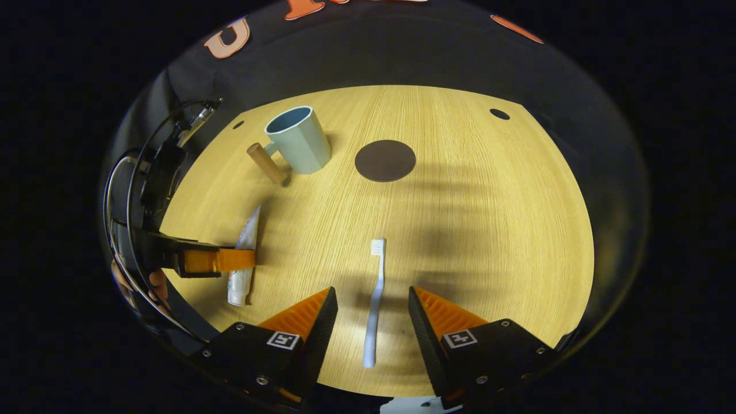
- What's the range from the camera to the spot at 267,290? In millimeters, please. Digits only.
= 181
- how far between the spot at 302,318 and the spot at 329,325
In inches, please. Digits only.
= 1.1
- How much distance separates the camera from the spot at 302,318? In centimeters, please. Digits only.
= 9.6
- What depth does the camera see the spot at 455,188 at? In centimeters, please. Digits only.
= 21.0
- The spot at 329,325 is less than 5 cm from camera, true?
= no
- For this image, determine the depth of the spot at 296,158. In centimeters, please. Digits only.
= 22.4
